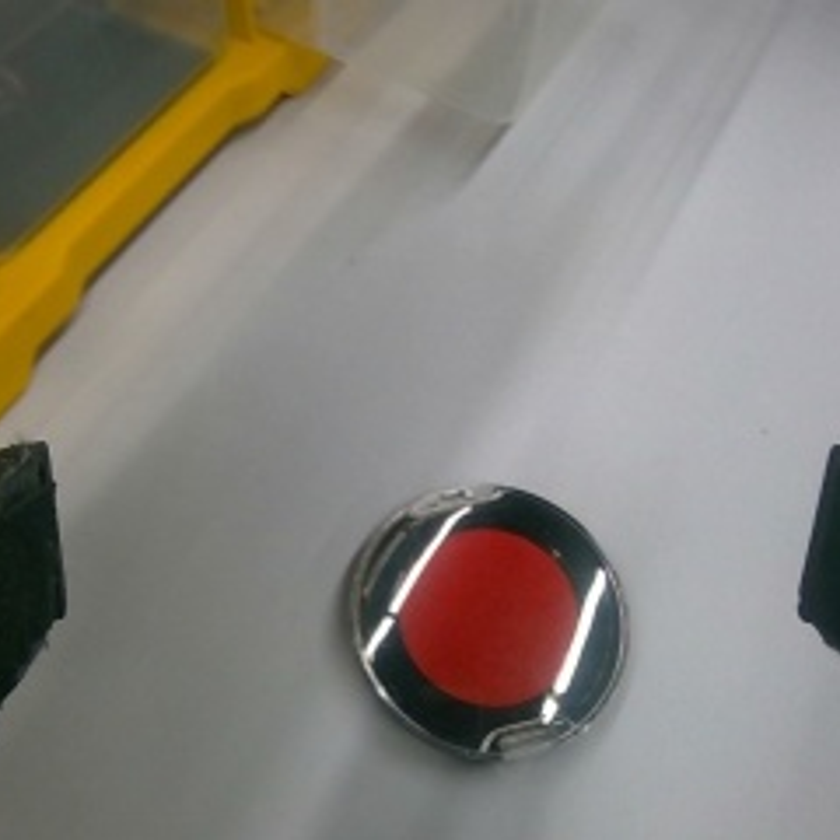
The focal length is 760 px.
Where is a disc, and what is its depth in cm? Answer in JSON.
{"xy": [488, 621], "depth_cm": 17.4}
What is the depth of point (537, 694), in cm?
16.6
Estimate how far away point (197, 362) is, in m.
0.22
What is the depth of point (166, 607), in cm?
18.5
